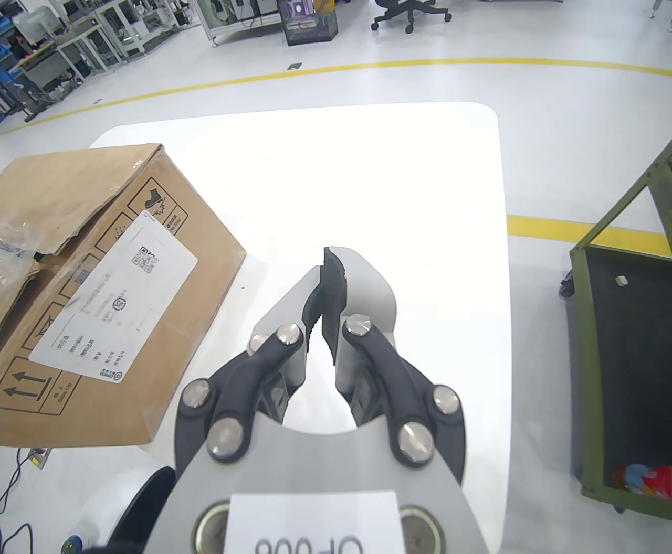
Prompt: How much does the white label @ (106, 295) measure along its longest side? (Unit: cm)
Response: 13.1 centimetres.

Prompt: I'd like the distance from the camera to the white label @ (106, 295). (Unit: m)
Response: 0.188 metres.

